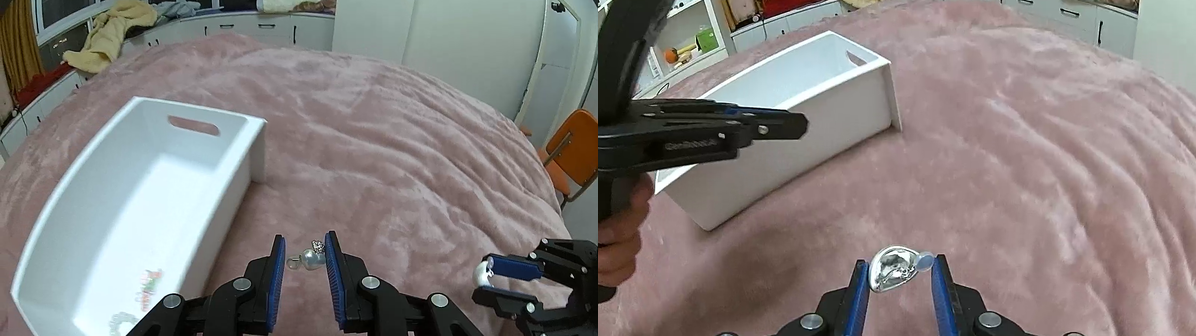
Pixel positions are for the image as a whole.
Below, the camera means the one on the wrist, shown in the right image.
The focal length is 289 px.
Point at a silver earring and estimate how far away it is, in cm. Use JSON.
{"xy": [892, 269], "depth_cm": 12.2}
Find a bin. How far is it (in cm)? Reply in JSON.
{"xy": [839, 117], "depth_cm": 31.2}
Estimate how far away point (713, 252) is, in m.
0.27
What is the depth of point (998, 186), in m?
0.26
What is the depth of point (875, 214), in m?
0.27
